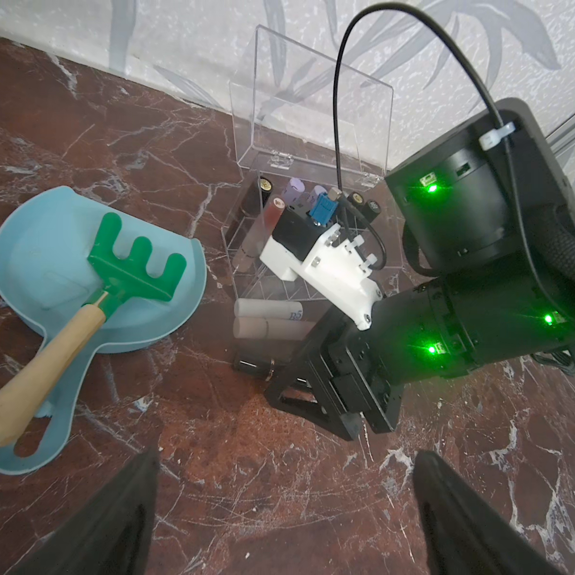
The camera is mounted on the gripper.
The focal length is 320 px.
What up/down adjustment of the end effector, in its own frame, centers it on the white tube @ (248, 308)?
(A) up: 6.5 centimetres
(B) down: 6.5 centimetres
(B) down: 6.5 centimetres

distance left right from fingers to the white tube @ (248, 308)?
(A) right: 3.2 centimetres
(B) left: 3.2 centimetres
(B) left: 3.2 centimetres

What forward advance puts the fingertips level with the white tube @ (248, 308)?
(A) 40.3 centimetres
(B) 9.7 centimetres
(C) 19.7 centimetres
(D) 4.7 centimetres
(C) 19.7 centimetres

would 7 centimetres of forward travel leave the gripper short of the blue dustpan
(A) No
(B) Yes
(B) Yes

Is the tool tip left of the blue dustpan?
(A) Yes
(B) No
(B) No

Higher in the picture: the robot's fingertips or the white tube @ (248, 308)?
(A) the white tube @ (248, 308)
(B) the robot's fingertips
(A) the white tube @ (248, 308)

